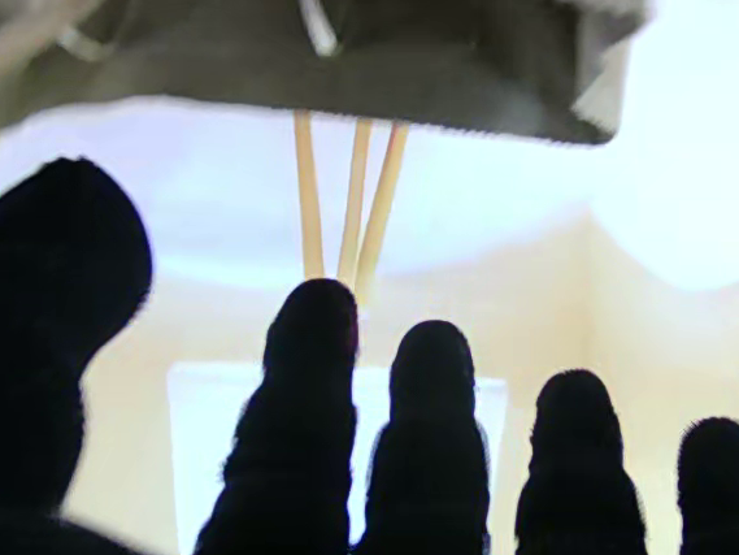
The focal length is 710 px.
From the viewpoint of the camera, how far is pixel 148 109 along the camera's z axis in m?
0.564

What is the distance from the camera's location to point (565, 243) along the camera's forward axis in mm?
489

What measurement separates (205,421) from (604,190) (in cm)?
32.6

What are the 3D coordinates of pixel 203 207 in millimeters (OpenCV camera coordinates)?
(-124, -53, 540)

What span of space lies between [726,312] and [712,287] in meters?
0.019

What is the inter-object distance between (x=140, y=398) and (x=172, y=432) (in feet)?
0.114

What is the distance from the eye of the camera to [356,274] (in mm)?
514

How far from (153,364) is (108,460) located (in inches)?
3.10

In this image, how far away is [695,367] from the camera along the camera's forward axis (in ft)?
1.529

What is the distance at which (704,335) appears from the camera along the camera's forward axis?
1.530 ft

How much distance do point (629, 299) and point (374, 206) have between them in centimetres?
19.1

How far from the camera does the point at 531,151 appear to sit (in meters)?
0.495

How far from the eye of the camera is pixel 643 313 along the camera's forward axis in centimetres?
47.6

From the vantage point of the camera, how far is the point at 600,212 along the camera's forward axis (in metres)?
0.484

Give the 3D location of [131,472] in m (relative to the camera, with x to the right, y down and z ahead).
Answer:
(-0.174, 0.143, 0.526)

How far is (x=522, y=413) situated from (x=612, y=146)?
19.3 cm

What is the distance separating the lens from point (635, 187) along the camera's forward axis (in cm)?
47.8

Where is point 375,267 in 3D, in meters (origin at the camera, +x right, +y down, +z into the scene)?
(0.006, -0.008, 0.514)
